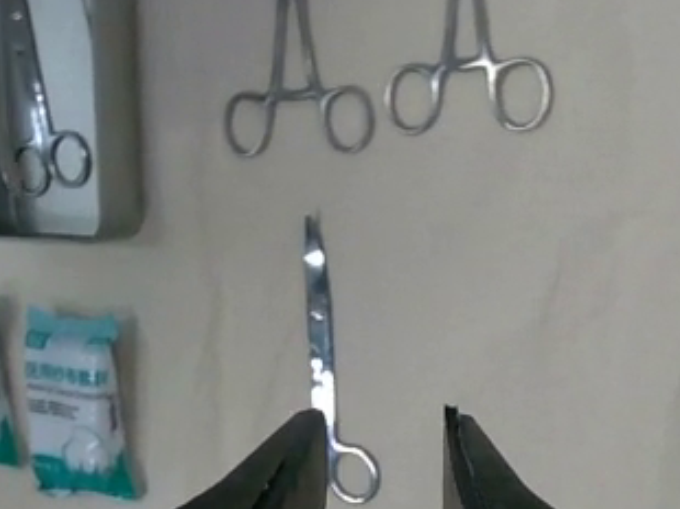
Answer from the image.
The surface at (470,323) lies at roughly 366 mm from the camera.
Seen from the camera, the grey metal tray at pixel (108,23) lies at a depth of 423 mm.
Going straight from the grey metal tray at pixel (108,23) to the surface at (470,323) covers 221 mm.
The 3D distance between the surface at (455,466) and the surface at (639,297) comes to 238 mm.
The surface at (321,270) lies at roughly 397 mm from the camera.
The 3D distance between the surface at (472,455) and the surface at (321,270) comes to 279 mm.
